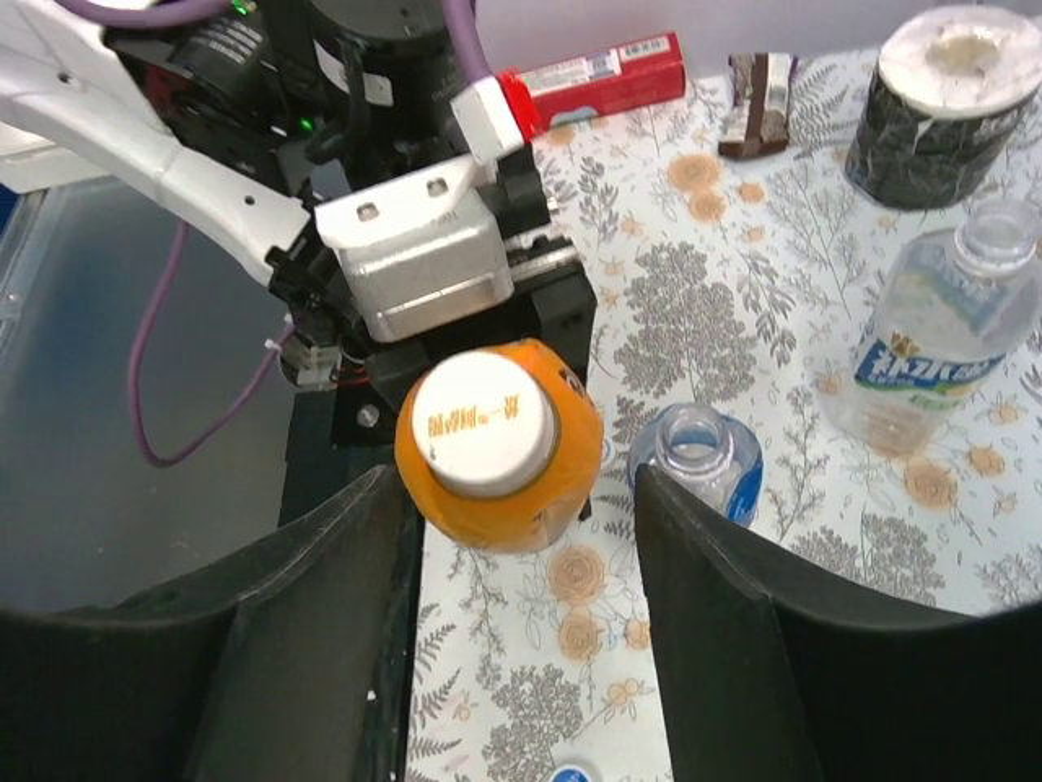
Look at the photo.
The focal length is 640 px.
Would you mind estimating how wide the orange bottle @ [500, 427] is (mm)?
around 56mm
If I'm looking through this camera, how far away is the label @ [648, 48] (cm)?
around 59.1cm
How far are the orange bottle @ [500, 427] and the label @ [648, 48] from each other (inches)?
around 22.7in
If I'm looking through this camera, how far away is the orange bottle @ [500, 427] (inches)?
around 5.3in
